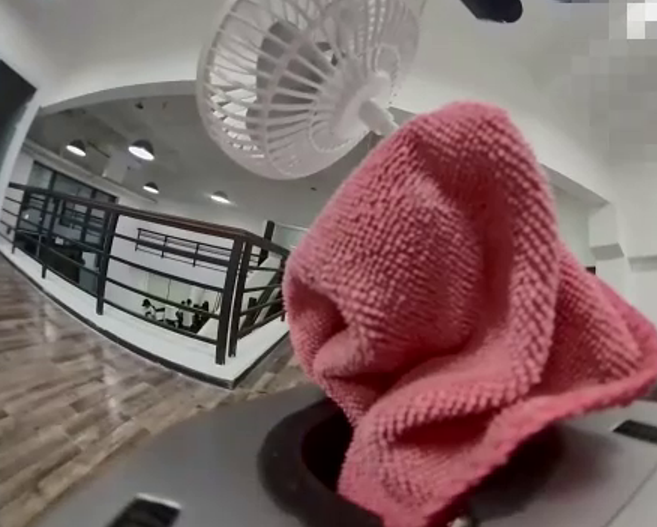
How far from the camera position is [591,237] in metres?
1.421

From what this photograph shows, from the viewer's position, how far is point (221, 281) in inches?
265.88

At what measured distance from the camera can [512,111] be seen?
1.337 m

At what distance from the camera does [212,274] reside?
265.33 inches

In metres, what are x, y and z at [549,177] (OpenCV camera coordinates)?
(2.016, -0.831, 1.369)

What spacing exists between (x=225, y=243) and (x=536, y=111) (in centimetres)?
747.3

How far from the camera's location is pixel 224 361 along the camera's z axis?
148.2cm

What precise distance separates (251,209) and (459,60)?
21.504 feet

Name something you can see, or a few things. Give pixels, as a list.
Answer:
- cloth (456, 314)
- railing (125, 274)

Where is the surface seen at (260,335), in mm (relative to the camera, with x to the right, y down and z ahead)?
(-673, 683, 2202)

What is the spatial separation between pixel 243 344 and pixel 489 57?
11.666 feet

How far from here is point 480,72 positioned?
4.526ft

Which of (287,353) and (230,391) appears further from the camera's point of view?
(287,353)

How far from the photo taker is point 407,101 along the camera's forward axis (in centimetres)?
142.5

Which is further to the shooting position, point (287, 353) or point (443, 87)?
point (287, 353)

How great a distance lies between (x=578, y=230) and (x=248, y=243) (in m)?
3.752

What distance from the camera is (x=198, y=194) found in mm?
6764
